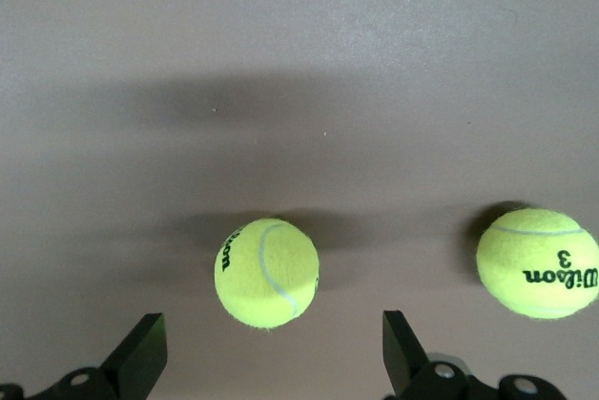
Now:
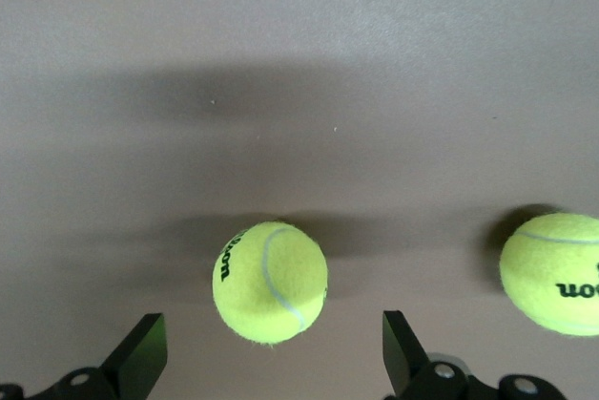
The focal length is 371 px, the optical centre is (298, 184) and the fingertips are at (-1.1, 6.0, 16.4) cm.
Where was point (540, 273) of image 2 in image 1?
[509, 262]
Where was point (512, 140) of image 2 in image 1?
[485, 143]
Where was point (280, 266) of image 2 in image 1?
[275, 257]
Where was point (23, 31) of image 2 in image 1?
[44, 49]
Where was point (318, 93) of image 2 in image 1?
[309, 101]
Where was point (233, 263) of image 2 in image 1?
[233, 254]
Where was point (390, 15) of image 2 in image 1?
[373, 32]
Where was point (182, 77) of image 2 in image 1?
[186, 88]
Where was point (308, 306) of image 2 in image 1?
[301, 293]
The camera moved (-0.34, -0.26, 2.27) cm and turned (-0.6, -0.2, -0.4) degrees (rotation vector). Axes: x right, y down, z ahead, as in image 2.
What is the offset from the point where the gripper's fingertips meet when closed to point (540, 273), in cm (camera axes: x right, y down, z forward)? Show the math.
Same point in image 1: (509, 262)
Lens distortion: small
With the camera's turn undone = (509, 262) rotated by (0.6, 0.2, 0.4) degrees = (510, 260)
Disparity in x = 510 − 540 = -30 px
Pixels from centre = 510 − 298 = 212 px
Depth = (focal length × move right − pixels from centre × move ahead) ÷ disparity = (371 × (-0.34) − 212 × 2.27) ÷ (-30) = (-126.14 − 481.24) ÷ (-30) = -607.38 ÷ (-30) = 20.2 cm
Right of the camera = (x − centre x) × depth ÷ focal length = (540 − 298) × 20.2 ÷ 371 = 13.2 cm
Down from the camera = (y − centre y) × depth ÷ focal length = (273 − 184) × 20.2 ÷ 371 = 4.8 cm
Offset = (right, down, depth) − fingertips = (13.2, 4.8, 20.2) − (-1.1, 6.0, 16.4) = (14.3, -1.2, 3.8) cm
Between the fingers? no
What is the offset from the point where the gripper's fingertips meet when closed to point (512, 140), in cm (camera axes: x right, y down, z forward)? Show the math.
Same point in image 1: (485, 143)
Lens distortion: small
With the camera's turn undone = (485, 143) rotated by (0.6, 0.2, 0.4) degrees = (487, 140)
Disparity in x = 487 − 512 = -25 px
Pixels from centre = 487 − 298 = 189 px
Depth = (focal length × move right − pixels from centre × move ahead) ÷ disparity = (371 × (-0.34) − 189 × 2.27) ÷ (-25) = (-126.14 − 429.03) ÷ (-25) = -555.17 ÷ (-25) = 22.2 cm
Right of the camera ≈ 13.0 cm
Down from the camera ≈ -2.7 cm
Offset = (right, down, depth) − fingertips = (13.0, -2.7, 22.2) − (-1.1, 6.0, 16.4) = (14.1, -8.7, 5.8) cm
Between the fingers? no
